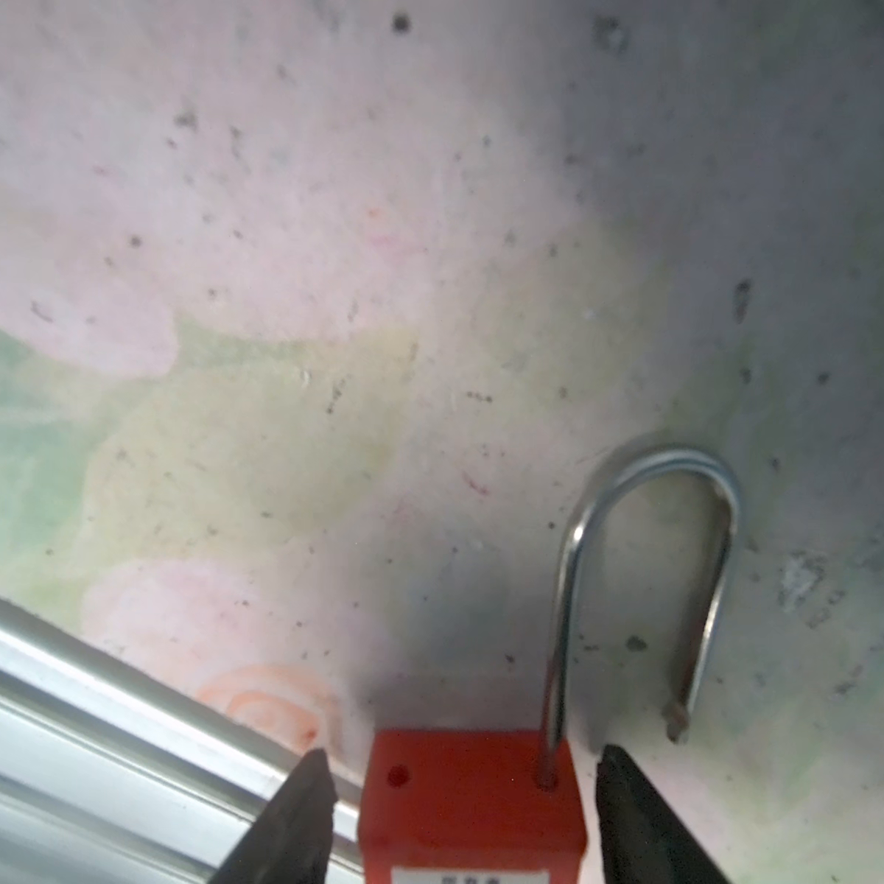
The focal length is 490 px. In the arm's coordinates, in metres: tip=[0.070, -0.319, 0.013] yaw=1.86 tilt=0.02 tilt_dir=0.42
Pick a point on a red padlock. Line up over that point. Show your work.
Red padlock: at (471, 799)
Going straight down, the gripper lands at: (454, 770)
Offset right in the picture ≈ 0.002 m
Offset up in the picture ≈ 0.001 m
Picture right, in the arm's axes = (cos(yaw), sin(yaw)) = (cos(1.86), sin(1.86)) = (-0.285, 0.958)
Picture up, in the arm's axes = (-sin(yaw), cos(yaw)) = (-0.958, -0.285)
Move = offset right · picture right + offset up · picture up = 0.002 · (-0.285, 0.958) + 0.001 · (-0.958, -0.285) = (-0.002, 0.002) m
New position = tip + move = (0.070, -0.319) + (-0.002, 0.002) = (0.068, -0.317) m
Distance to move = √((-0.002)² + 0.002²) = 0.003 m
Lined up before moving (within 0.02 m)? 0.003 < 0.02, so yes
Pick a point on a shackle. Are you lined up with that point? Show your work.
Shackle: at (628, 468)
Going straight down, the gripper lands at: (454, 770)
Offset right in the picture ≈ 0.026 m
Offset up in the picture ≈ 0.056 m
Picture right, in the arm's axes = (cos(yaw), sin(yaw)) = (cos(1.86), sin(1.86)) = (-0.285, 0.958)
Picture up, in the arm's axes = (-sin(yaw), cos(yaw)) = (-0.958, -0.285)
Move = offset right · picture right + offset up · picture up = 0.026 · (-0.285, 0.958) + 0.056 · (-0.958, -0.285) = (-0.061, 0.009) m
New position = tip + move = (0.070, -0.319) + (-0.061, 0.009) = (0.009, -0.310) m
Distance to move = √((-0.061)² + 0.009²) = 0.062 m
Lined up (within 0.02 m)? 0.062 ≥ 0.02, so no
